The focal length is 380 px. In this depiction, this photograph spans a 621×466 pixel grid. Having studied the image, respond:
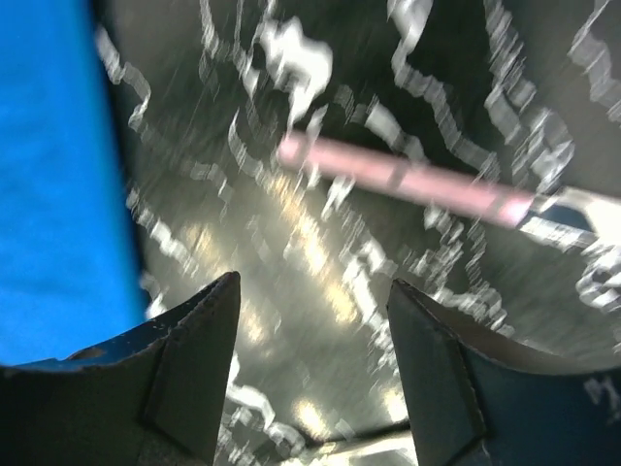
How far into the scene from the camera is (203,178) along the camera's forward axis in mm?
208

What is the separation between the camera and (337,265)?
0.21 metres

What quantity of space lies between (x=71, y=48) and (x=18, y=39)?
0.03 metres

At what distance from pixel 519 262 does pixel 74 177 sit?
25.1 cm

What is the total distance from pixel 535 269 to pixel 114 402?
185mm

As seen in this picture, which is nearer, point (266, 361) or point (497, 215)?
point (497, 215)

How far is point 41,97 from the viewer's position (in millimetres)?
209

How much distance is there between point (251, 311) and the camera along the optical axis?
0.777 feet

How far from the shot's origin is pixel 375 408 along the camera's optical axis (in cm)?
24.3

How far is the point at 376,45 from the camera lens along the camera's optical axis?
0.532 ft

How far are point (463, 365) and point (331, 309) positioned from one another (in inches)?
5.89

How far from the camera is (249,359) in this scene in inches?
9.98

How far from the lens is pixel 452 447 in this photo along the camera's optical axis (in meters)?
0.08

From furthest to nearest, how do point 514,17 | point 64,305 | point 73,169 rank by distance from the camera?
point 64,305
point 73,169
point 514,17

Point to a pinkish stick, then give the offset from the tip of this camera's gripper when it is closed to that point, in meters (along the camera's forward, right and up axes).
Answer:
(417, 180), offset (0.031, 0.051, 0.046)

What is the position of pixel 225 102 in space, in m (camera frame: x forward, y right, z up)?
(0.189, -0.044, 0.067)

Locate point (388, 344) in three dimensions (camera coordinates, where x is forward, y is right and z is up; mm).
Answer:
(221, 43, -62)

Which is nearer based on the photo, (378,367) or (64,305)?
(378,367)
